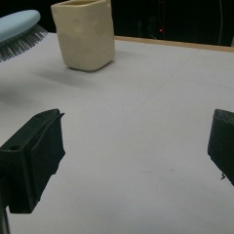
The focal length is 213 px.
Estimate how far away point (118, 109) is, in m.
0.268
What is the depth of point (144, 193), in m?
0.166
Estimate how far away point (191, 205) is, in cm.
15.5
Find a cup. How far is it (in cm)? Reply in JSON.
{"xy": [84, 33], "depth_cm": 33.1}
